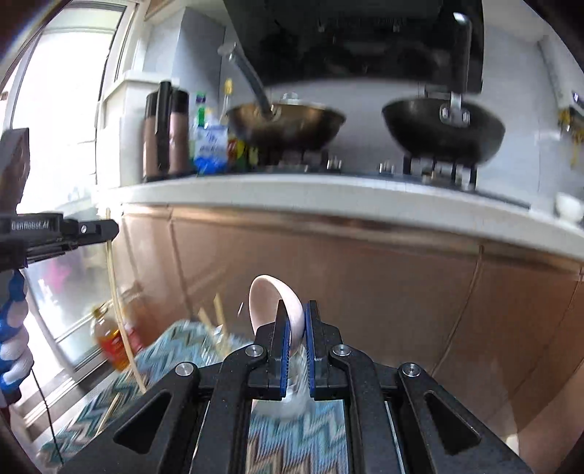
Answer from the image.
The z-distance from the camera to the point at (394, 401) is 6 cm.
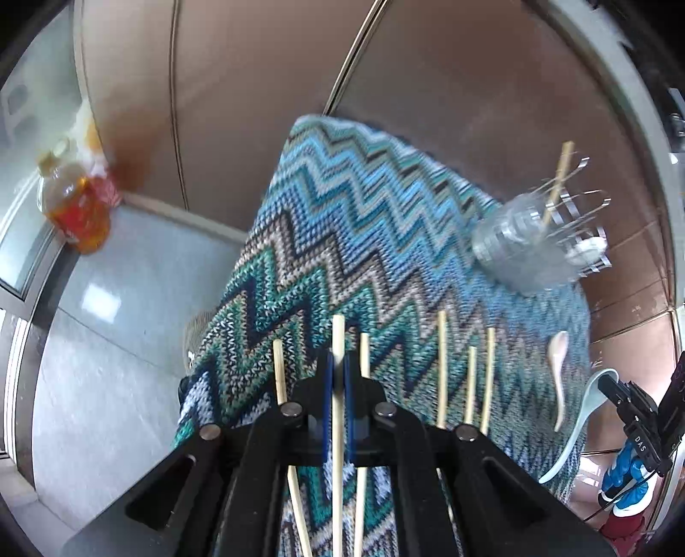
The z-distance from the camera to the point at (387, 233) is 23 cm.
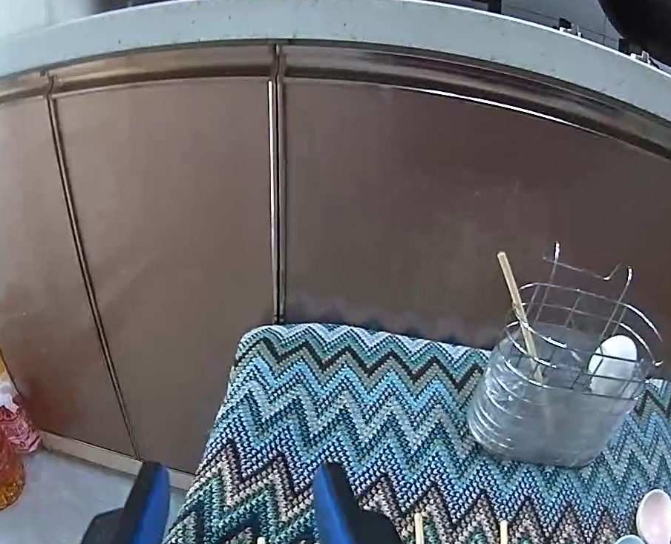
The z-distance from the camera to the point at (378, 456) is 35 cm.
